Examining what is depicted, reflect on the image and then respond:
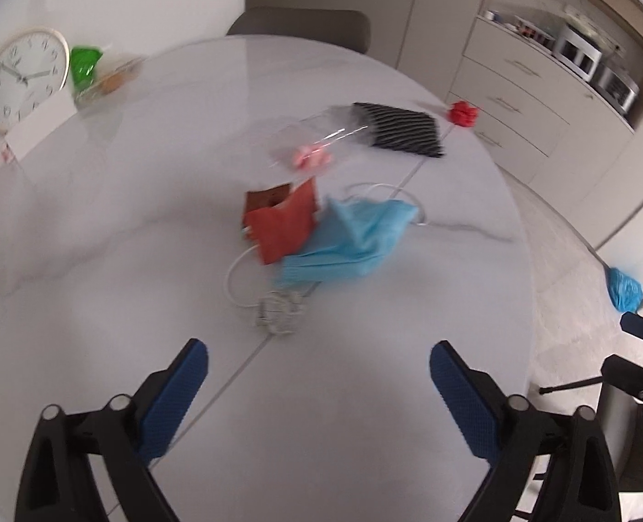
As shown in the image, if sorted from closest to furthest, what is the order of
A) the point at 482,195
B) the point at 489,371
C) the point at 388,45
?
the point at 489,371
the point at 482,195
the point at 388,45

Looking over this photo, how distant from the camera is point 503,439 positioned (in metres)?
0.06

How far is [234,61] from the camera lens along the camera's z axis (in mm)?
502

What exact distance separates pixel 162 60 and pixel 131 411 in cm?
85.1

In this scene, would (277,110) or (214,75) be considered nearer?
(277,110)

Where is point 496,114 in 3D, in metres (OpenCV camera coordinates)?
(1.109, -0.943, 1.353)

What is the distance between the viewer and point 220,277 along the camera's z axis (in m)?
0.24

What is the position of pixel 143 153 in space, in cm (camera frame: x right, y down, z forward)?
(-24.9, -15.4, 31.7)

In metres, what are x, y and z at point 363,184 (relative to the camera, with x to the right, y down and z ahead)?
(0.048, -0.088, 0.312)

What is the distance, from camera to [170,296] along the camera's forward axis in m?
0.22

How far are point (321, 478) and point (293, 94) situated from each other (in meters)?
0.51

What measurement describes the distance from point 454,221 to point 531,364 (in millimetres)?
184

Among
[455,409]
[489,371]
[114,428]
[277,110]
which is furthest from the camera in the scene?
[277,110]

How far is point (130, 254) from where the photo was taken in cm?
23.9

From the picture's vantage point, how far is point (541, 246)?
1312mm

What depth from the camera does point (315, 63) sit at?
505mm

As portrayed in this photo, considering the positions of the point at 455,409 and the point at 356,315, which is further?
the point at 356,315

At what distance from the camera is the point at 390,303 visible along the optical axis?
9.47 inches

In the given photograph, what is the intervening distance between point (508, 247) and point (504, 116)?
1656mm

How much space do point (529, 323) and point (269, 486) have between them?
0.30 metres

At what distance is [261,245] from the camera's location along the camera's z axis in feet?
0.77

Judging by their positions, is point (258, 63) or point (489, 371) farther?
point (258, 63)

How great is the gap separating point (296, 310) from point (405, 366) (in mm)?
102
